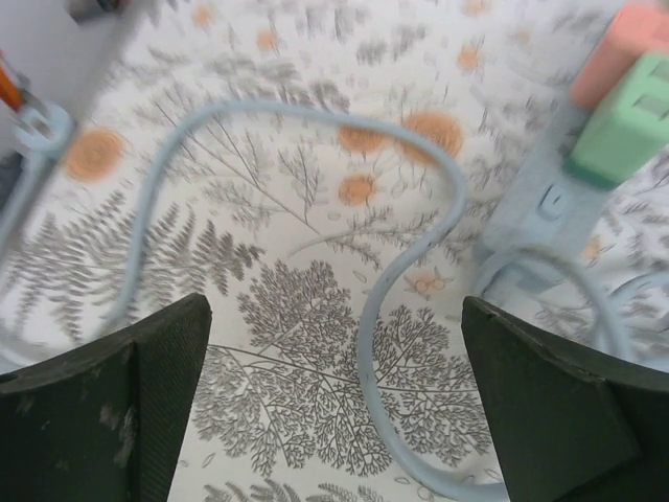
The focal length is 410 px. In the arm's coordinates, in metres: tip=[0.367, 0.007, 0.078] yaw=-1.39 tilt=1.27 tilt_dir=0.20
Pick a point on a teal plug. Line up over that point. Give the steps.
Teal plug: pixel (625, 133)
Going straight down, the gripper lands at: (342, 339)
Offset right in the picture: about 0.118 m
Offset up in the picture: about 0.069 m
Picture right, in the arm's axes = (cos(yaw), sin(yaw)) = (cos(-1.39), sin(-1.39)) = (0.180, -0.984)
Picture up, in the arm's axes = (-sin(yaw), cos(yaw)) = (0.984, 0.180)
Move = offset right * picture right + offset up * picture up = 0.118 * (0.180, -0.984) + 0.069 * (0.984, 0.180) = (0.089, -0.104) m
Goal = tip + move = (0.367, 0.007) + (0.089, -0.104) = (0.456, -0.097) m
Distance to move = sqrt(0.089^2 + (-0.104)^2) = 0.137 m
Lined up before moving (within 0.02 m)? 0.137 >= 0.02, so no
